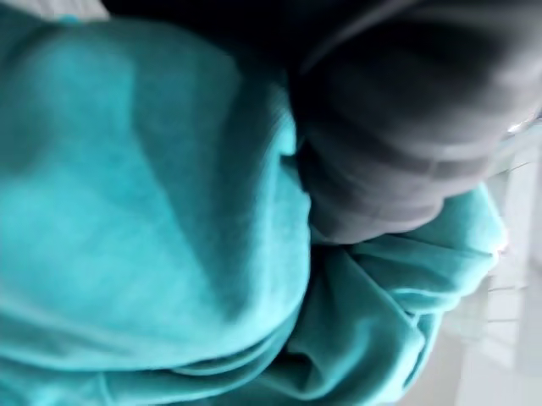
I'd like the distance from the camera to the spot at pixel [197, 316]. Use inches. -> 3.0 in
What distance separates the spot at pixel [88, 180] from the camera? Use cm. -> 6.2 cm
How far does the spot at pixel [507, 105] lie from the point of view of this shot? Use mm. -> 65 mm
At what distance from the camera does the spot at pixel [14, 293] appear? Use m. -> 0.062 m
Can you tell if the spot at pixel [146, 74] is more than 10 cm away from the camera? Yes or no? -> no
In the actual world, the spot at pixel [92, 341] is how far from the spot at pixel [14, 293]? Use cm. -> 2.3 cm
